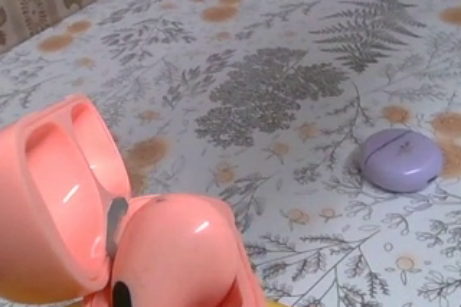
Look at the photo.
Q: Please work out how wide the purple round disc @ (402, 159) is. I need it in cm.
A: 4.9 cm
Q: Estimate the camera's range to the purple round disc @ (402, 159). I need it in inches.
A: 13.7 in
